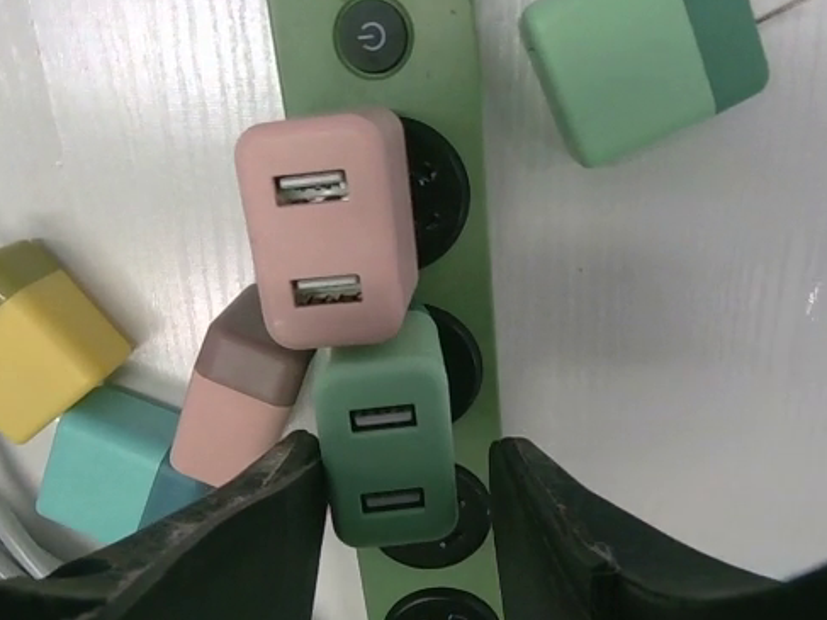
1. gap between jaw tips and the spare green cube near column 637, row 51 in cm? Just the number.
10.1
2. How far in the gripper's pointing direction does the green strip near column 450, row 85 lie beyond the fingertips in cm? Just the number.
6.3
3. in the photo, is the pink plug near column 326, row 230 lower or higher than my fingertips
higher
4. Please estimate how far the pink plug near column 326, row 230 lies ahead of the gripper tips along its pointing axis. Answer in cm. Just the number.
0.9
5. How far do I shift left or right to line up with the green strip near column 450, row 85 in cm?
right: 0.9
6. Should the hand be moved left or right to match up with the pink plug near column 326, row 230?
left
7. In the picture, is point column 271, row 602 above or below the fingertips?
below
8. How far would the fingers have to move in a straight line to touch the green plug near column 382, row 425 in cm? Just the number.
2.2
